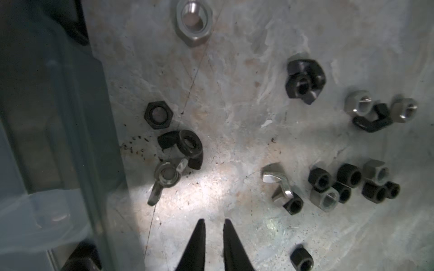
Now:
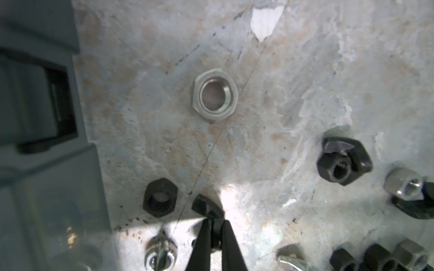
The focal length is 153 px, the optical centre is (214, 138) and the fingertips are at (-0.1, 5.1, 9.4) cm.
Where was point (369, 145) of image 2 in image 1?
[326, 70]
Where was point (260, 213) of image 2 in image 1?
[243, 133]
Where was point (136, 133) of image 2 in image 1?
[133, 58]
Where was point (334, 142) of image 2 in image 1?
[295, 64]
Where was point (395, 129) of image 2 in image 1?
[345, 57]
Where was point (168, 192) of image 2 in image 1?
[164, 108]
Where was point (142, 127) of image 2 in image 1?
[137, 52]
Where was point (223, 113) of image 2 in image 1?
[201, 32]
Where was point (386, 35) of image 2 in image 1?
out of view
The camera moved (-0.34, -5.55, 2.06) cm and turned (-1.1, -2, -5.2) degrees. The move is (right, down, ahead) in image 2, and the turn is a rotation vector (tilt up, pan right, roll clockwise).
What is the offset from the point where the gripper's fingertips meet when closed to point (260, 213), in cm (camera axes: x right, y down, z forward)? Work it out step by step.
Same point in image 1: (243, 133)
Lens distortion: small
Without the rotation = (243, 133) rotated by (1.1, 2, 5.2) degrees = (249, 133)
Shift in y = 133 - 213 = -80 px
Pixels from centre = 133 - 138 = -5 px
Depth = (focal length · move down - pixels from centre · move ahead) / shift = (153 · (-5.55) - (-5) · 2.06) / (-80) = (-849.15 - (-10.3)) / (-80) = -838.85 / (-80) = 10.5 cm
Right of the camera ≈ 3.2 cm
Down from the camera ≈ 4.8 cm
From the fingertips = (right, down, depth) - fingertips = (3.2, 4.8, 10.5) - (-0.1, 5.1, 9.4) = (3.3, -0.3, 1.1) cm
Would closing now pinch that exact spot? maybe
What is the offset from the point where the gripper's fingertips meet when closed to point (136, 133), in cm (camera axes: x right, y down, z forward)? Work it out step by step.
Same point in image 1: (133, 58)
Lens distortion: small
Without the rotation = (133, 58) rotated by (1.1, 2, 5.2) degrees = (146, 49)
Shift in y = 49 - 133 = -84 px
Pixels from centre = 49 - 138 = -89 px
Depth = (focal length · move down - pixels from centre · move ahead) / shift = (153 · (-5.55) - (-89) · 2.06) / (-84) = (-849.15 - (-183.34)) / (-84) = -665.81 / (-84) = 7.9 cm
Right of the camera = (x - centre x) · depth / focal length = (136 - 214) · 7.9 / 153 = -4.0 cm
Down from the camera = (y - centre y) · depth / focal length = (133 - 138) · 7.9 / 153 = -0.3 cm
From the fingertips = (right, down, depth) - fingertips = (-4.0, -0.3, 7.9) - (-0.1, 5.1, 9.4) = (-3.9, -5.4, -1.5) cm
Would closing now pinch that exact spot? no
